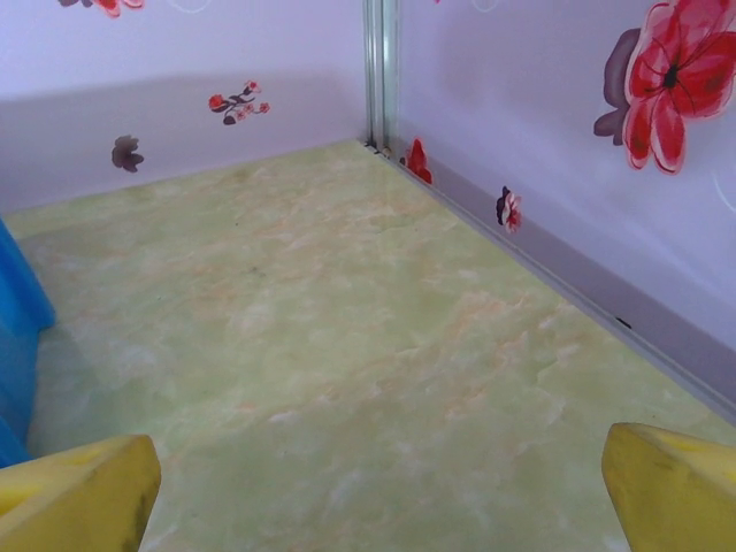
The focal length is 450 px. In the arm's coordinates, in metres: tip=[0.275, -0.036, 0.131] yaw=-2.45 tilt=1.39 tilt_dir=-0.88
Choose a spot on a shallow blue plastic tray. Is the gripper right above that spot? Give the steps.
Shallow blue plastic tray: pixel (27, 311)
Going straight down, the gripper lands: below the image
Offset right in the image ≈ -0.234 m
Offset up in the image ≈ 0.173 m
Image right, in the arm's axes = (cos(yaw), sin(yaw)) = (cos(-2.45), sin(-2.45)) = (-0.770, -0.638)
Image up, in the arm's axes = (-sin(yaw), cos(yaw)) = (0.638, -0.770)
Move = offset right × image right + offset up × image up = -0.234 × (-0.770, -0.638) + 0.173 × (0.638, -0.770) = (0.291, 0.016) m
Goal = tip + move = (0.275, -0.036) + (0.291, 0.016) = (0.566, -0.020) m
Distance to move = √(0.291² + 0.016²) = 0.291 m
Lined up (within 0.02 m)? 0.291 ≥ 0.02, so no
